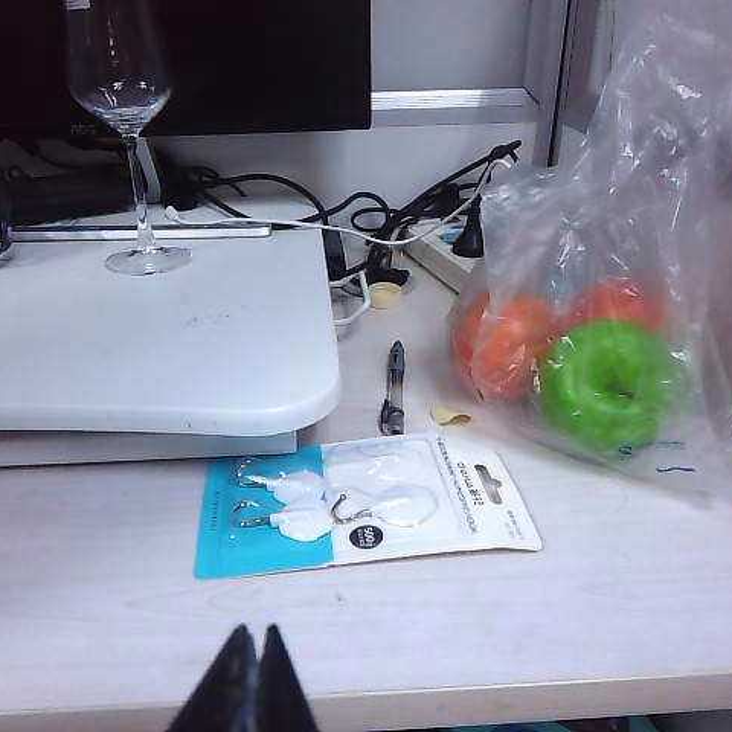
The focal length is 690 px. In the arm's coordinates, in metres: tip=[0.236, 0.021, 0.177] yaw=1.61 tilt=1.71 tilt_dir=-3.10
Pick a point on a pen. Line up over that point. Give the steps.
Pen: at (391, 388)
Spot straight below the gripper: below the picture
Offset right in the picture ≈ 0.044 m
Offset up in the picture ≈ 0.381 m
Picture right, in the arm's axes = (cos(yaw), sin(yaw)) = (cos(1.61), sin(1.61)) = (-0.039, 0.999)
Picture up, in the arm's axes = (-sin(yaw), cos(yaw)) = (-0.999, -0.039)
Move = offset right × picture right + offset up × picture up = 0.044 × (-0.039, 0.999) + 0.381 × (-0.999, -0.039) = (-0.382, 0.029) m
New position = tip + move = (0.236, 0.021) + (-0.382, 0.029) = (-0.146, 0.050) m
Distance to move = √((-0.382)² + 0.029²) = 0.383 m
Lined up before the move (within 0.02 m)? 0.383 ≥ 0.02, so no
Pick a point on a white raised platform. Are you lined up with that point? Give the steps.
White raised platform: at (86, 343)
Spot straight below the gripper: below the picture
Offset right in the picture ≈ -0.160 m
Offset up in the picture ≈ 0.351 m
Picture right, in the arm's axes = (cos(yaw), sin(yaw)) = (cos(1.61), sin(1.61)) = (-0.039, 0.999)
Picture up, in the arm's axes = (-sin(yaw), cos(yaw)) = (-0.999, -0.039)
Move = offset right × picture right + offset up × picture up = -0.160 × (-0.039, 0.999) + 0.351 × (-0.999, -0.039) = (-0.344, -0.174) m
New position = tip + move = (0.236, 0.021) + (-0.344, -0.174) = (-0.108, -0.153) m
Distance to move = √((-0.344)² + (-0.174)²) = 0.386 m
Lined up (within 0.02 m)? 0.386 ≥ 0.02, so no
